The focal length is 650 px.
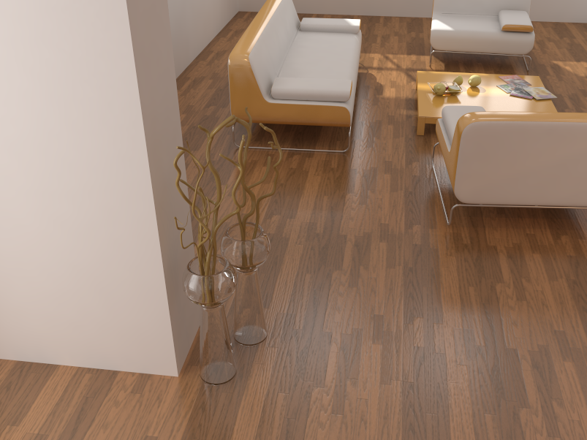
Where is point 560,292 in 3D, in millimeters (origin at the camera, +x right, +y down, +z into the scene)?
(1284, 350, 3099)

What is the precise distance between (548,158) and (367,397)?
64.3 inches

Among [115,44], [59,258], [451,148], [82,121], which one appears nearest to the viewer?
[115,44]

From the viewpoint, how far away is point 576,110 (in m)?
5.06

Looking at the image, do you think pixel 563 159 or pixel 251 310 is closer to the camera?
pixel 251 310

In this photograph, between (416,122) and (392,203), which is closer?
(392,203)

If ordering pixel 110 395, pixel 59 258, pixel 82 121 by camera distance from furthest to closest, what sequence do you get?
pixel 110 395, pixel 59 258, pixel 82 121

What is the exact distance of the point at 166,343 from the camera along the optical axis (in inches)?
102

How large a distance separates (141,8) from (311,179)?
7.32 feet

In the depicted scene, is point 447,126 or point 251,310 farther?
point 447,126

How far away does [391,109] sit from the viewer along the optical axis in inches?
201

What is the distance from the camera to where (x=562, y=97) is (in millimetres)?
5290

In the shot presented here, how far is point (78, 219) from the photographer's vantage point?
7.65 ft

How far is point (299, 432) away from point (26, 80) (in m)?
1.55

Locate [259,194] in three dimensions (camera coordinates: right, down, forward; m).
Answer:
(-0.20, -0.15, 3.95)

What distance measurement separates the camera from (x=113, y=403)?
8.39ft

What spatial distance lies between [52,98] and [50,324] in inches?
39.1

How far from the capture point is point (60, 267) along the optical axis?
2.46 m

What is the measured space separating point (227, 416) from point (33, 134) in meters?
1.24

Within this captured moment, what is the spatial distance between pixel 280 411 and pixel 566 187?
1.96m

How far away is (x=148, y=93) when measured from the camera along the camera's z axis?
6.94 feet

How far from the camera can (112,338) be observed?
261 centimetres

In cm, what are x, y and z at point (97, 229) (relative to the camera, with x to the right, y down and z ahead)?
(-70, 3, 234)
